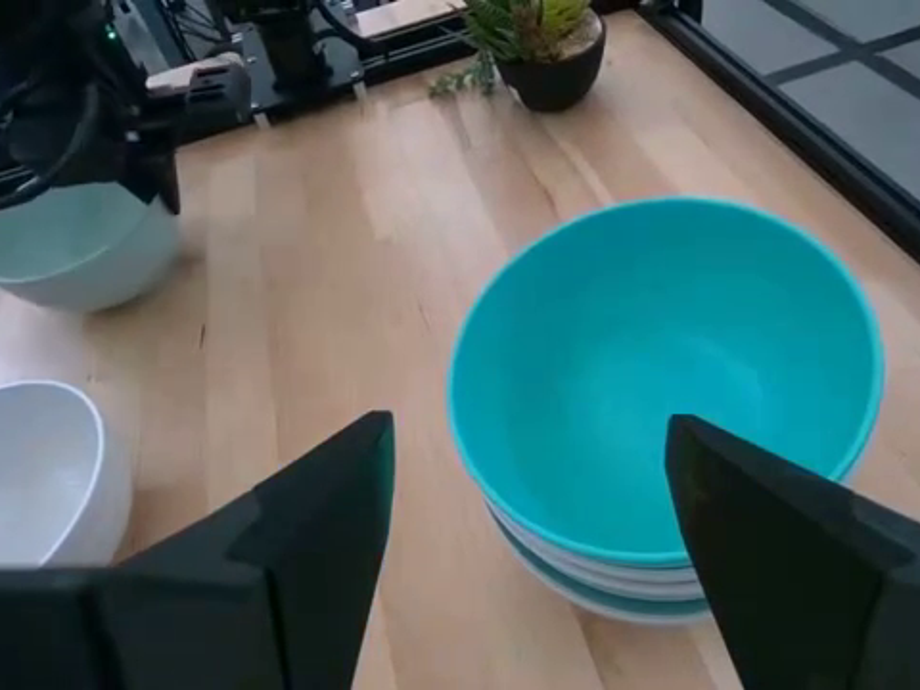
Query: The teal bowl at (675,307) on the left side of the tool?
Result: No
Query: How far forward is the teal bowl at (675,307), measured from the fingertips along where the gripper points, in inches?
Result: 6.8 inches
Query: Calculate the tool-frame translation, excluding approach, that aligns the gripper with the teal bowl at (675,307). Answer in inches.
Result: Right 3.1 inches; down 1.1 inches
